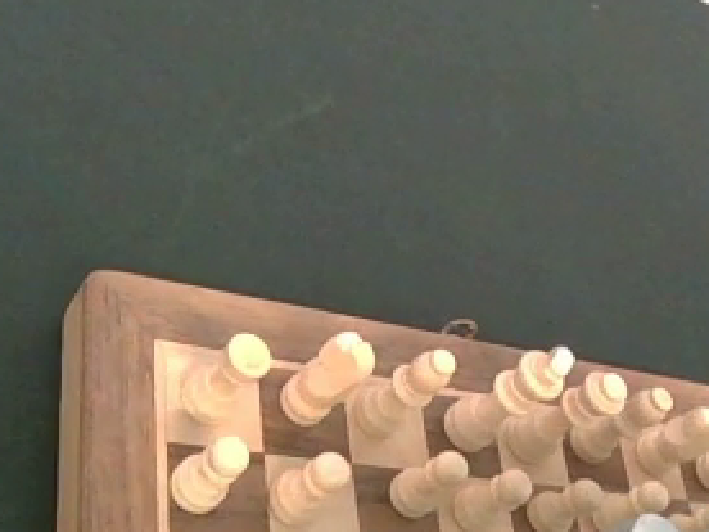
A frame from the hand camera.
How far back from the lens is the point at (x=561, y=404)? Use millimeters. -> It's roughly 369 millimeters from the lens.
Can you tell how far the point at (x=491, y=276) is from the camera? Use millimeters. -> 431 millimeters from the camera.
how far apart the point at (x=165, y=147) and the point at (x=617, y=230)
Use millimeters. -> Estimated: 233 millimeters.
How much farther from the camera is the point at (x=651, y=83) than the point at (x=276, y=409)? Use millimeters. -> 281 millimeters farther.
